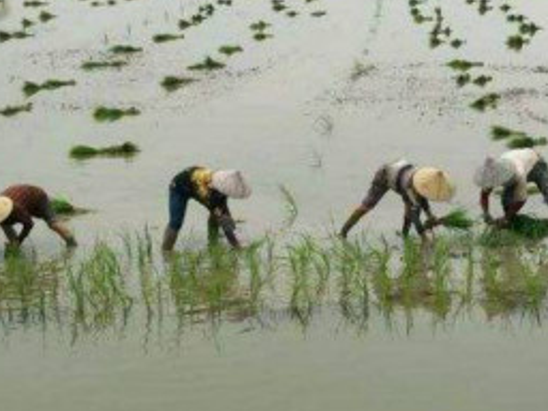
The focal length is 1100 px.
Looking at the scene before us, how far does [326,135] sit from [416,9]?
394 inches

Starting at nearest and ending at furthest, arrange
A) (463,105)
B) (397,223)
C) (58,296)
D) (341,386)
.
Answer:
(341,386) < (58,296) < (397,223) < (463,105)

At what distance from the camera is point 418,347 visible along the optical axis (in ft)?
17.9

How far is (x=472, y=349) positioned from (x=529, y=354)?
0.28 m

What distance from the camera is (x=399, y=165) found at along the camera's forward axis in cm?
679

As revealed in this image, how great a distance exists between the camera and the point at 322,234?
24.2ft

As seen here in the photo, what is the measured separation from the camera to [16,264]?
677cm

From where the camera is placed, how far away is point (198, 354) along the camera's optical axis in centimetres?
551

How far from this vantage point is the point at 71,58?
51.8 feet

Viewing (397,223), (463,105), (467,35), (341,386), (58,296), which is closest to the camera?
(341,386)

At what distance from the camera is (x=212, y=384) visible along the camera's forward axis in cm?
515

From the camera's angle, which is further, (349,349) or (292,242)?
(292,242)

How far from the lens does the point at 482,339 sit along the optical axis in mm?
5502

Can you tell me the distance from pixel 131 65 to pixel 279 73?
2305 millimetres

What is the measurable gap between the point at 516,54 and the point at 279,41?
12.8ft

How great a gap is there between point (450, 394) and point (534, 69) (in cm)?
933

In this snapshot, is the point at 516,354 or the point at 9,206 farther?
the point at 9,206

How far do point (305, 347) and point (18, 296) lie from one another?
1798 mm

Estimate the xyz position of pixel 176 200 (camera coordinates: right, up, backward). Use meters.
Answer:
(-0.60, 0.03, -6.95)

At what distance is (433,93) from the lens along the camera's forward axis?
40.6 feet

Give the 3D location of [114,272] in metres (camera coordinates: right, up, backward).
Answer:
(-0.90, -0.38, -6.34)

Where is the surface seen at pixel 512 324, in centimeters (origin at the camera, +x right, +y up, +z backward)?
(124, -62, -567)

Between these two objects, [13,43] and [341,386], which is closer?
[341,386]
